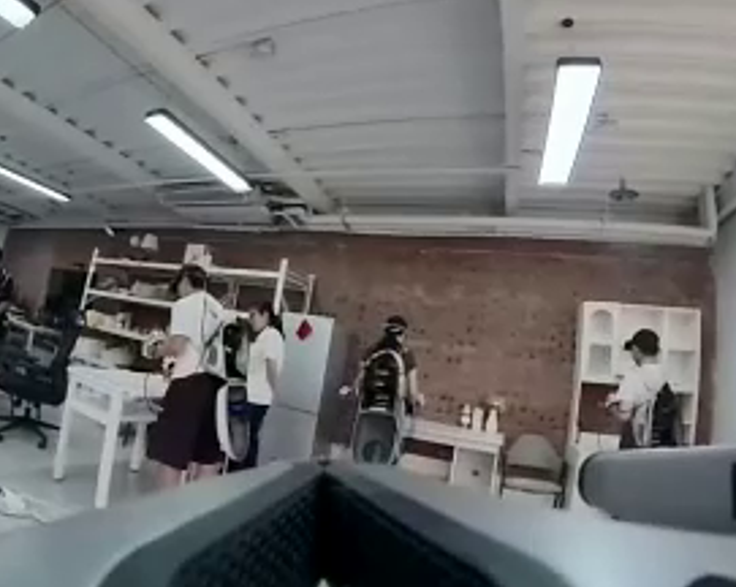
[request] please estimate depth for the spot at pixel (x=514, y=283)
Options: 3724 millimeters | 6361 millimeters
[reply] 3724 millimeters
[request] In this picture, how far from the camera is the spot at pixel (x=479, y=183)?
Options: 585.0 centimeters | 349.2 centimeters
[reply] 349.2 centimeters
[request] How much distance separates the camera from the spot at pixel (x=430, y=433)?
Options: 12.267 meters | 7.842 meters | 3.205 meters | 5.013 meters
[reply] 3.205 meters
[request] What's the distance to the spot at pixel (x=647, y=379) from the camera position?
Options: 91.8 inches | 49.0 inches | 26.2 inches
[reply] 91.8 inches
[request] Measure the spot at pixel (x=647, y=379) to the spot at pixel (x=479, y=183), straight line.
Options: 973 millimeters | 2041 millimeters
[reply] 2041 millimeters
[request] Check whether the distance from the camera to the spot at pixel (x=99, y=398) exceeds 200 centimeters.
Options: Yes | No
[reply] Yes
